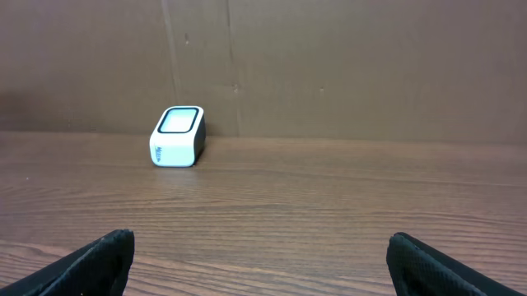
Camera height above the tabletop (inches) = 10.1
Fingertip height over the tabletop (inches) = 7.2
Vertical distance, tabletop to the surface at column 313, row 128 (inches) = 1.0
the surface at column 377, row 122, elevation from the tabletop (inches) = 1.8
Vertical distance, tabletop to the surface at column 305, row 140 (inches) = 0.0
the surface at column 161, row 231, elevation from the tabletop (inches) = 0.0
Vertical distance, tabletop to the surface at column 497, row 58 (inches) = 7.0
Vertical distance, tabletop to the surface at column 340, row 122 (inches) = 1.7
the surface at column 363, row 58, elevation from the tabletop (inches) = 7.1
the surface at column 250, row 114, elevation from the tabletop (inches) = 2.3
